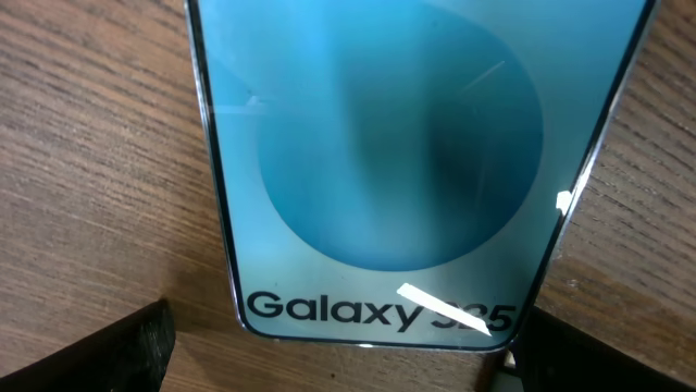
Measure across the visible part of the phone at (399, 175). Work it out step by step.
Physical size ≈ 7.1 cm
Opposite edges: (213, 175), (588, 175)
Apparent size = 588 − 213 = 375 px
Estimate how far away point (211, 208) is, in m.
0.080
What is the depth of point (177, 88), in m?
0.067
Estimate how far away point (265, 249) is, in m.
0.074
